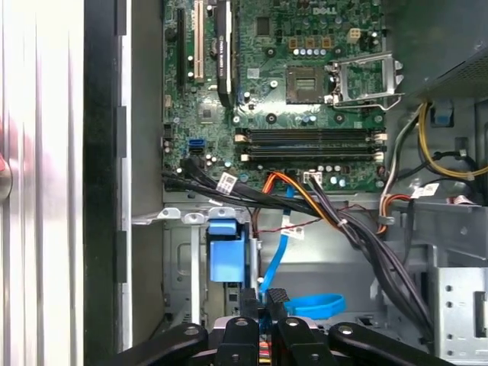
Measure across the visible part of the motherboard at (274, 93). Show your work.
Physical span ≈ 24.0 cm
Opposite edges: (163, 92), (388, 96)
Span in the image = √((388 − 163)² + (96 − 92)²) = 225 px
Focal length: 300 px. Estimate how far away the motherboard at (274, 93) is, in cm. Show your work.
Distance = focal length × physical span ÷ span in the image = 300 × 24.0 ÷ 225 = 32.0 cm
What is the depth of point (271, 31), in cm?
33.7
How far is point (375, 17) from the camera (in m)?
0.33
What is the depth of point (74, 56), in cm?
35.8
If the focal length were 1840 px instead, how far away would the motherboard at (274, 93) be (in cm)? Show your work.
Distance = focal length × physical span ÷ span in the image = 1840 × 24.0 ÷ 225 = 196.3 cm
